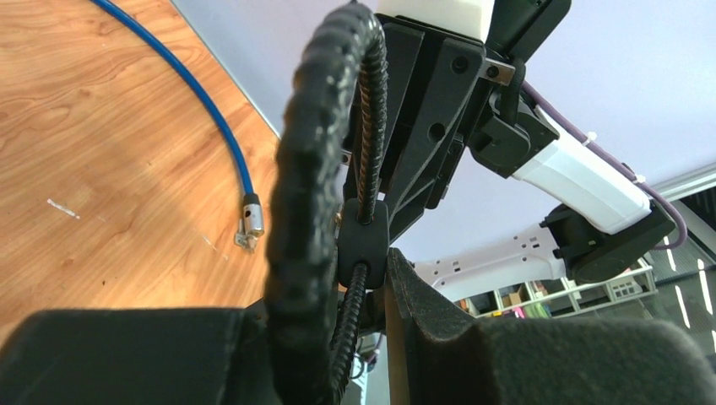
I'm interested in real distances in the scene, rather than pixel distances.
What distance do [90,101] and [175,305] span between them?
0.741ft

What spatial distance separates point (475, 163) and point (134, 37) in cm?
61.7

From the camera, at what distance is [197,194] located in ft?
1.449

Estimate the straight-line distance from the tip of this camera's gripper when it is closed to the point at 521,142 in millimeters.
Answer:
193

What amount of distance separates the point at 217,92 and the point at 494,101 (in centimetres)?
45.0

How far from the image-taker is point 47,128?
12.64 inches

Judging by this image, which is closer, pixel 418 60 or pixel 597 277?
pixel 418 60

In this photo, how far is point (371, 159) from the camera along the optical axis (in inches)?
4.12

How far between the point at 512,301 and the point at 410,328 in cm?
498.8

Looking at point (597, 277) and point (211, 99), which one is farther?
point (211, 99)

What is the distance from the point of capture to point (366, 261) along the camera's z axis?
0.133 m

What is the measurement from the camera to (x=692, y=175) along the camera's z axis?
727 millimetres

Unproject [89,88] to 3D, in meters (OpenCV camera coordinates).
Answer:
(-0.284, -0.122, 0.372)

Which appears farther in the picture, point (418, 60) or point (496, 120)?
point (496, 120)

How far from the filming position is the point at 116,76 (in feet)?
1.337

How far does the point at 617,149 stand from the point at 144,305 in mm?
825

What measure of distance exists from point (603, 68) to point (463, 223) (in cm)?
40.0

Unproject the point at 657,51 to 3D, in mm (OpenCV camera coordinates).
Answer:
(496, -263, 610)

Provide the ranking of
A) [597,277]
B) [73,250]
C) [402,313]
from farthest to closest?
[597,277] → [73,250] → [402,313]

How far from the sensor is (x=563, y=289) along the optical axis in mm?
4311

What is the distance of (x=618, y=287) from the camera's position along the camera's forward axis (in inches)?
159.84

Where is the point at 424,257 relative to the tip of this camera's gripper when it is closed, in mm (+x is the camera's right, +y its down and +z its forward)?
(150, 110, 762)

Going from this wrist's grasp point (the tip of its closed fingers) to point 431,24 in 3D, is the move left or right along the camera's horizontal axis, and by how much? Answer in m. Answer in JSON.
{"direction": "right", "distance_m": 0.034}

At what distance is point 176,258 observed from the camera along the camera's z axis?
380mm

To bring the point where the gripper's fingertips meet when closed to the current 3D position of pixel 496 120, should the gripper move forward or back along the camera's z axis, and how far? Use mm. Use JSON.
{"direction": "forward", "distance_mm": 117}

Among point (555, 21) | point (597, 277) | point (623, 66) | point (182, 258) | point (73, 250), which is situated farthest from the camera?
point (623, 66)

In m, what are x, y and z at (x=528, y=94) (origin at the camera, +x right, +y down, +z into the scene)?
(0.142, -0.097, 0.314)
